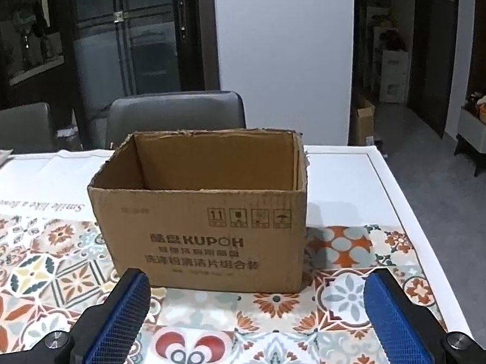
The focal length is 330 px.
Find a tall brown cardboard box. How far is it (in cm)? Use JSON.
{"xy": [205, 211], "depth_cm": 31.8}
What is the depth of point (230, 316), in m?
0.356
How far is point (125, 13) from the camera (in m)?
1.386
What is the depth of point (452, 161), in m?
2.175
